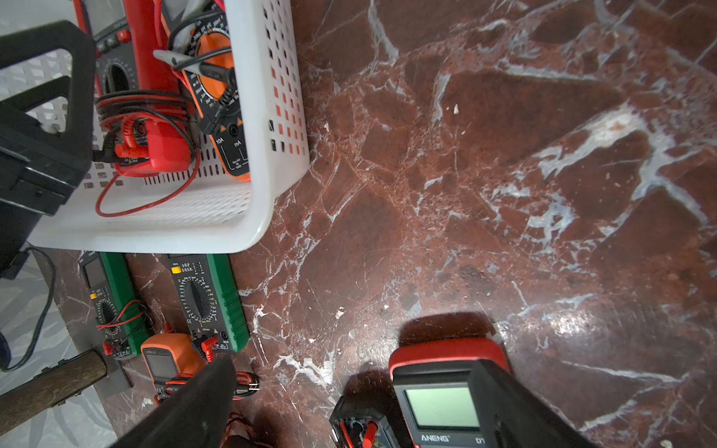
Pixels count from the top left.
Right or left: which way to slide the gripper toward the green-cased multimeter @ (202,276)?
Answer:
left
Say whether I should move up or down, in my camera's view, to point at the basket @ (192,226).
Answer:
up
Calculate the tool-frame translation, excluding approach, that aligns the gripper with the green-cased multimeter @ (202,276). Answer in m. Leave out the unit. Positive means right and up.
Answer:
(-0.168, -0.088)
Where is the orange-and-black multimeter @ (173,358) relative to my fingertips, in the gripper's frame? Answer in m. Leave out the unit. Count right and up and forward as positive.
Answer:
(-0.226, -0.196, 0.151)
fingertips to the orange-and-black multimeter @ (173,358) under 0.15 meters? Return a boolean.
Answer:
false
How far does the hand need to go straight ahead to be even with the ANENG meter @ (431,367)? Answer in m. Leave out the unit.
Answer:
0.065
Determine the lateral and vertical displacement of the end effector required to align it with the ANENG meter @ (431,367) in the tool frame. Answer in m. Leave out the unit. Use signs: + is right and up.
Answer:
(0.062, -0.089)
